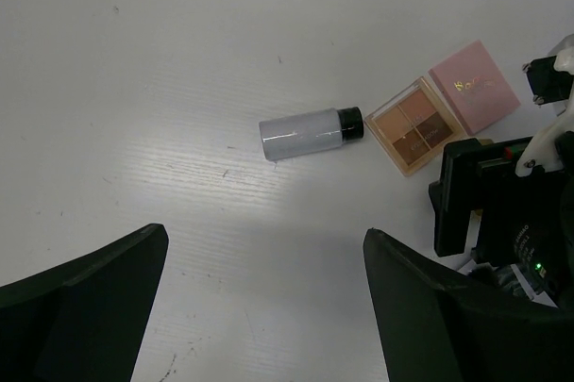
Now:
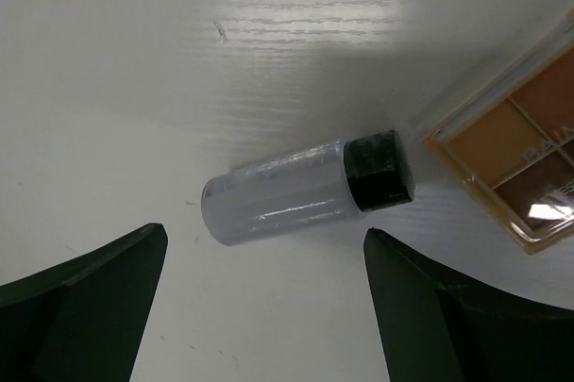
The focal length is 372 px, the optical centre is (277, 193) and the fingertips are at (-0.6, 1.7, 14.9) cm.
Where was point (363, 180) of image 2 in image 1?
[346, 125]
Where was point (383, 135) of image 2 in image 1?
[353, 109]
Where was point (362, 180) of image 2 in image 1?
[346, 125]
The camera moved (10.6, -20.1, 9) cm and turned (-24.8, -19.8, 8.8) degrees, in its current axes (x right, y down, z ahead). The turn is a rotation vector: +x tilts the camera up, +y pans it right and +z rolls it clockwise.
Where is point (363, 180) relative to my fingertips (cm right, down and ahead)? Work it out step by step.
Same point in image 1: (346, 125)
Lens distortion: small
Corrected for the turn = (346, 125) rotated by (24.8, 19.8, -8.8) degrees = (500, -126)
Disparity in y = -126 − 180 = -306 px
Pixels from centre = -126 − 193 = -319 px
Depth = (focal length × move down − pixels from centre × move ahead) ÷ disparity = (372 × (-20.1) − (-319) × 9) ÷ (-306) = (-7477.2 − (-2871)) ÷ (-306) = -4606.2 ÷ (-306) = 15.1 cm
Right of the camera = (x − centre x) × depth ÷ focal length = (363 − 277) × 15.1 ÷ 372 = 3.5 cm
Down from the camera = (y − centre y) × depth ÷ focal length = (180 − 193) × 15.1 ÷ 372 = -0.5 cm
Offset = (right, down, depth) − fingertips = (3.5, -0.5, 15.1) − (-0.6, 1.7, 14.9) = (4.1, -2.2, 0.2) cm
Would the fingertips close on that exact spot? no
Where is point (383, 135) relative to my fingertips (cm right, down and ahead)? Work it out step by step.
Same point in image 1: (353, 109)
Lens distortion: small
Corrected for the turn = (353, 109) rotated by (24.8, 19.8, -8.8) degrees = (511, -158)
Disparity in y = -158 − 135 = -293 px
Pixels from centre = -158 − 193 = -351 px
Depth = (focal length × move down − pixels from centre × move ahead) ÷ disparity = (372 × (-20.1) − (-351) × 9) ÷ (-293) = (-7477.2 − (-3159)) ÷ (-293) = -4318.2 ÷ (-293) = 14.7 cm
Right of the camera = (x − centre x) × depth ÷ focal length = (383 − 277) × 14.7 ÷ 372 = 4.2 cm
Down from the camera = (y − centre y) × depth ÷ focal length = (135 − 193) × 14.7 ÷ 372 = -2.3 cm
Offset = (right, down, depth) − fingertips = (4.2, -2.3, 14.7) − (-0.6, 1.7, 14.9) = (4.8, -4.0, -0.2) cm
Would the fingertips close on that exact spot? no
